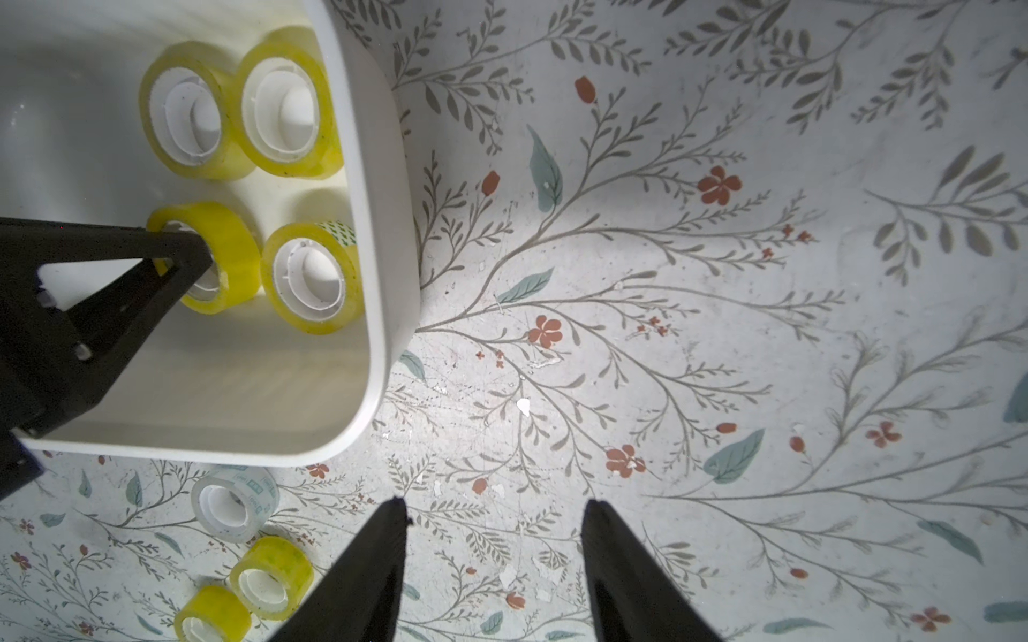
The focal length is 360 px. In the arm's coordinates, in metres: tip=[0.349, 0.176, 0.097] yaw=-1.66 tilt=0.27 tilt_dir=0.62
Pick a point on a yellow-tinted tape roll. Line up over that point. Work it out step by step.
Yellow-tinted tape roll: pixel (273, 573)
Spot straight below the gripper: (534, 374)
Error right in the picture ≈ -0.163 m
Error up in the picture ≈ -0.139 m
Picture right, in the arm's axes = (cos(yaw), sin(yaw)) = (cos(-1.66), sin(-1.66)) = (-0.089, -0.996)
Picture up, in the arm's axes = (-sin(yaw), cos(yaw)) = (0.996, -0.089)
Move = error right × picture right + error up × picture up = -0.163 × (-0.089, -0.996) + (-0.139) × (0.996, -0.089) = (-0.124, 0.175) m
Target = tip + move = (0.349, 0.176) + (-0.124, 0.175) = (0.225, 0.351) m
Distance to move = √((-0.124)² + 0.175²) = 0.214 m
Lined up before the move (within 0.02 m)? 0.214 ≥ 0.02, so no
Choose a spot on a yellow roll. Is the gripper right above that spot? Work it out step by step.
Yellow roll: pixel (183, 90)
Spot straight below the gripper: (534, 374)
Error right in the picture ≈ -0.156 m
Error up in the picture ≈ 0.121 m
Picture right, in the arm's axes = (cos(yaw), sin(yaw)) = (cos(-1.66), sin(-1.66)) = (-0.089, -0.996)
Picture up, in the arm's axes = (-sin(yaw), cos(yaw)) = (0.996, -0.089)
Move = error right × picture right + error up × picture up = -0.156 × (-0.089, -0.996) + 0.121 × (0.996, -0.089) = (0.134, 0.145) m
Target = tip + move = (0.349, 0.176) + (0.134, 0.145) = (0.483, 0.321) m
Distance to move = √(0.134² + 0.145²) = 0.197 m
Lined up (within 0.02 m)? 0.197 ≥ 0.02, so no
